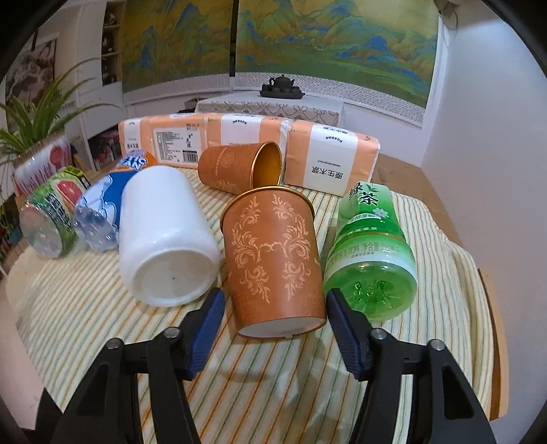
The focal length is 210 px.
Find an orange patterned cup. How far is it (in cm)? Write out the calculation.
Pixel: (270, 244)
Endpoints: (228, 267), (318, 257)
Apparent span = sqrt((318 - 228)**2 + (267 - 257)**2) = 91 px
Real span ~ 5.4 cm
Distance from the camera = focal length * real span / apparent span = 210 * 5.4 / 91 = 12.5 cm
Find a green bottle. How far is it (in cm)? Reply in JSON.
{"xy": [371, 264], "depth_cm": 11.1}
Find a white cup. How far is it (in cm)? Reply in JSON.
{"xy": [170, 255], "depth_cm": 10.6}
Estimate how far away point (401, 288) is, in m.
0.111
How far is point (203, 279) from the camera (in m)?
0.135
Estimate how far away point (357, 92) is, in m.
1.141
